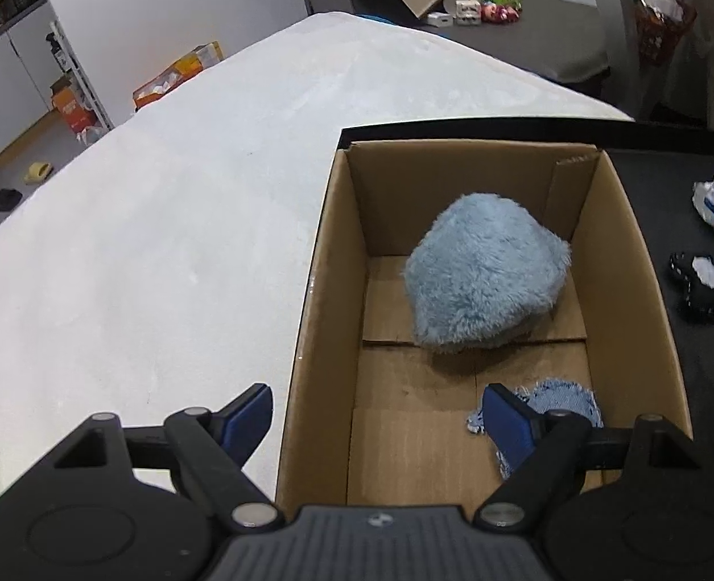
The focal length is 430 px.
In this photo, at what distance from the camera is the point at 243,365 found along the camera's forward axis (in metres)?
0.271

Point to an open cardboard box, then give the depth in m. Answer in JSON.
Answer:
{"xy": [635, 274], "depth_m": 0.162}

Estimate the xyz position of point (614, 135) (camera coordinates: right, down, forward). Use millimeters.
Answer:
(227, -139, 308)

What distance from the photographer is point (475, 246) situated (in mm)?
189

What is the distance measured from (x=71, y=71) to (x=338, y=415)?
1782mm

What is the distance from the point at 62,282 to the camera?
0.368m

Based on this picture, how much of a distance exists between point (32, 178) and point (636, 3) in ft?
7.117

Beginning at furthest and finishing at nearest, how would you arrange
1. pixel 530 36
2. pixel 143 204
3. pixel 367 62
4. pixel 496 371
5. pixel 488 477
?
pixel 530 36, pixel 367 62, pixel 143 204, pixel 496 371, pixel 488 477

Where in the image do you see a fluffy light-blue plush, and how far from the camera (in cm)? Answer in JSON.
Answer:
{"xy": [484, 274], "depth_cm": 18.4}

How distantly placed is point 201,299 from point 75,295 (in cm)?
16.0

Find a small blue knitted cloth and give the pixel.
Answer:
[566,402]

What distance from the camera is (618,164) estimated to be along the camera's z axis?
309 millimetres

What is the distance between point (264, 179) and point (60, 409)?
279mm

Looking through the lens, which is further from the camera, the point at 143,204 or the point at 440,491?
the point at 143,204

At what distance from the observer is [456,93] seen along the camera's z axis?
41.1 cm

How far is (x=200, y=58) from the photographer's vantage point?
124.6 centimetres

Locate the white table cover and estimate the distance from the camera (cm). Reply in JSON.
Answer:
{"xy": [157, 252], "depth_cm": 35.8}

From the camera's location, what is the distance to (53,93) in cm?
146.3

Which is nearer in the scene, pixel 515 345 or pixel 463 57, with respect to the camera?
pixel 515 345

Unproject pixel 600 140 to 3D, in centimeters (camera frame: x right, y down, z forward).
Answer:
(21.5, -13.4, 31.4)

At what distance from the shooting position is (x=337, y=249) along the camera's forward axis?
20.5 cm
